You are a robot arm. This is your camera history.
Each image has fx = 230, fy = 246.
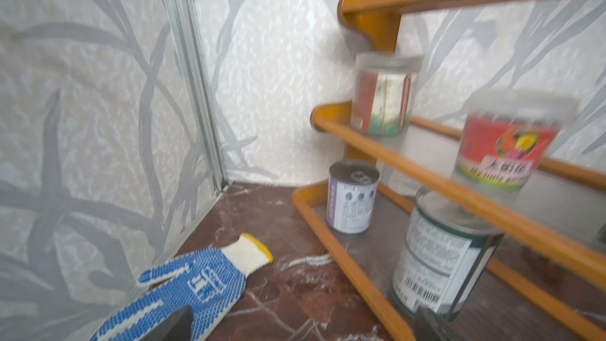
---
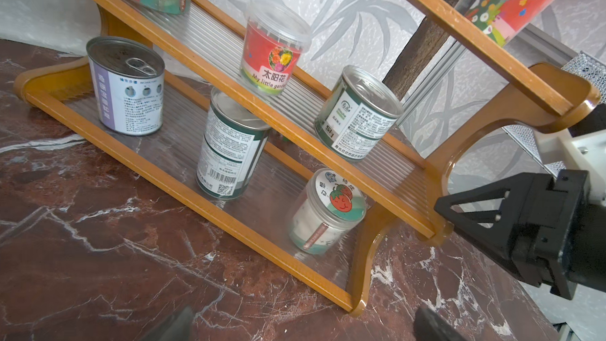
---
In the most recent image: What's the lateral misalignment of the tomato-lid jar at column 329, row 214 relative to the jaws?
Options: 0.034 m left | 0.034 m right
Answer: 0.034 m right
